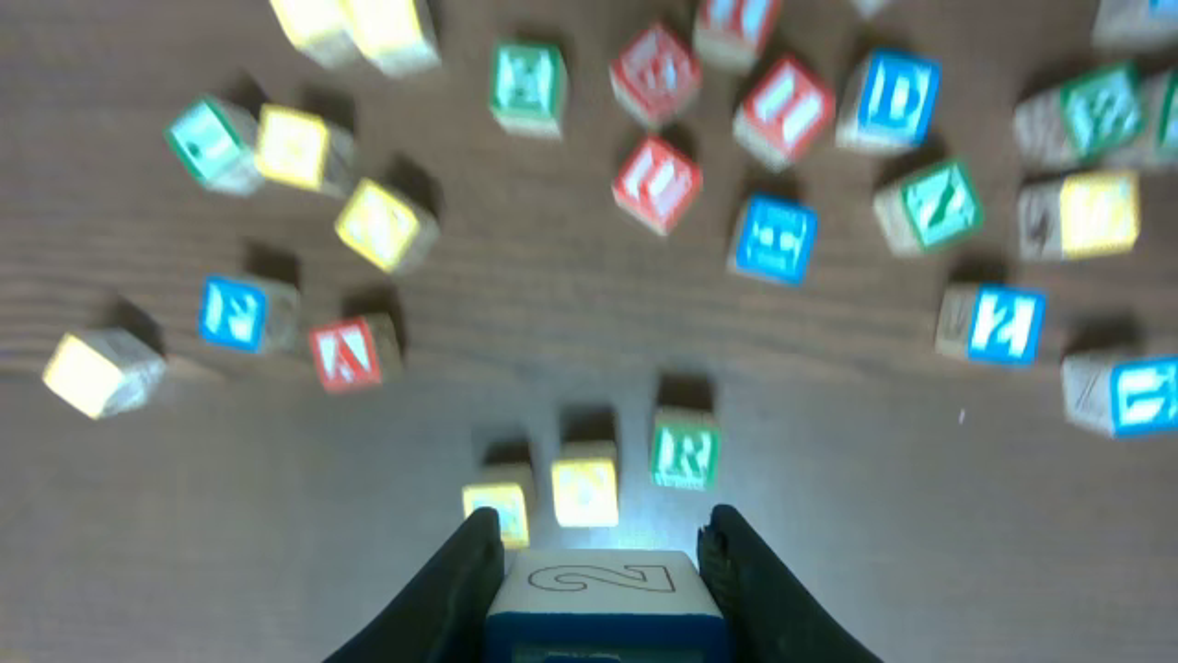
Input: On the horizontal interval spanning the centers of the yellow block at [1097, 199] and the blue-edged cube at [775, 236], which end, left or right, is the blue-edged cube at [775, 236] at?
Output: Left
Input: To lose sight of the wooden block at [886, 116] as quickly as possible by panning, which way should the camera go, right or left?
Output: Left
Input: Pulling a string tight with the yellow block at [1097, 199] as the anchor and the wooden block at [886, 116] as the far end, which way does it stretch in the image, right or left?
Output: Left
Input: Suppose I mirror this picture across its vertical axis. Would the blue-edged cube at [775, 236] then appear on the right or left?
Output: Left
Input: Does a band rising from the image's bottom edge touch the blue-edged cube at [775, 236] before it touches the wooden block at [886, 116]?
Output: Yes
